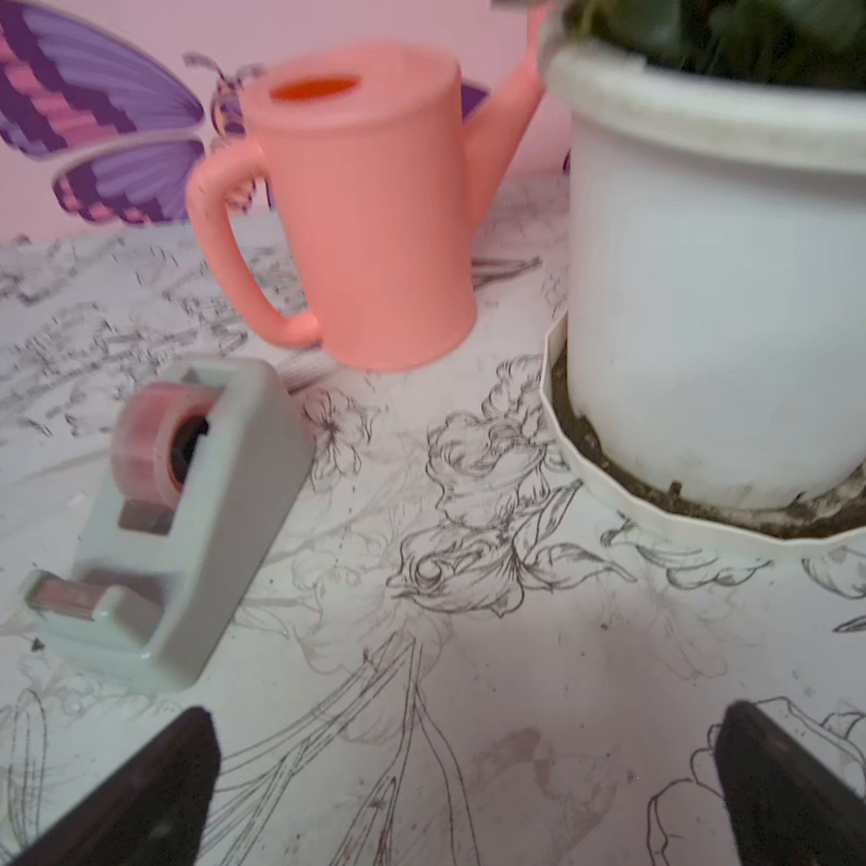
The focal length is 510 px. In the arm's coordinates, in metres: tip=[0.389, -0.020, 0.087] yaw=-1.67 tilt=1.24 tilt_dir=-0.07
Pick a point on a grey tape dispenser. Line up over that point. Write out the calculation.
Grey tape dispenser: pixel (176, 536)
Where the gripper would land: (488, 829)
Offset right in the image ≈ -0.106 m
Offset up in the image ≈ 0.074 m
Image right, in the arm's axes = (cos(yaw), sin(yaw)) = (cos(-1.67), sin(-1.67)) = (-0.099, -0.995)
Image up, in the arm's axes = (-sin(yaw), cos(yaw)) = (0.995, -0.099)
Move = offset right × image right + offset up × image up = -0.106 × (-0.099, -0.995) + 0.074 × (0.995, -0.099) = (0.084, 0.098) m
Goal = tip + move = (0.389, -0.020) + (0.084, 0.098) = (0.473, 0.078) m
Length of the move = √(0.084² + 0.098²) = 0.129 m
Already lined up (within 0.02 m)? 0.129 ≥ 0.02, so no
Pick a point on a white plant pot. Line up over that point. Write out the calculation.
White plant pot: pixel (766, 299)
Where the gripper would land: (488, 829)
Offset right in the image ≈ 0.081 m
Offset up in the image ≈ 0.089 m
Image right, in the arm's axes = (cos(yaw), sin(yaw)) = (cos(-1.67), sin(-1.67)) = (-0.099, -0.995)
Image up, in the arm's axes = (-sin(yaw), cos(yaw)) = (0.995, -0.099)
Move = offset right × image right + offset up × image up = 0.081 × (-0.099, -0.995) + 0.089 × (0.995, -0.099) = (0.081, -0.089) m
Goal = tip + move = (0.389, -0.020) + (0.081, -0.089) = (0.470, -0.109) m
Length of the move = √(0.081² + (-0.089)²) = 0.120 m
Already lined up (within 0.02 m)? 0.120 ≥ 0.02, so no
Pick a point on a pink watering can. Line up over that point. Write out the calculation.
Pink watering can: pixel (372, 221)
Where the gripper would land: (488, 829)
Offset right in the image ≈ -0.041 m
Offset up in the image ≈ 0.191 m
Image right, in the arm's axes = (cos(yaw), sin(yaw)) = (cos(-1.67), sin(-1.67)) = (-0.099, -0.995)
Image up, in the arm's axes = (-sin(yaw), cos(yaw)) = (0.995, -0.099)
Move = offset right × image right + offset up × image up = -0.041 × (-0.099, -0.995) + 0.191 × (0.995, -0.099) = (0.194, 0.022) m
Goal = tip + move = (0.389, -0.020) + (0.194, 0.022) = (0.583, 0.002) m
Length of the move = √(0.194² + 0.022²) = 0.195 m
Already lined up (within 0.02 m)? 0.195 ≥ 0.02, so no
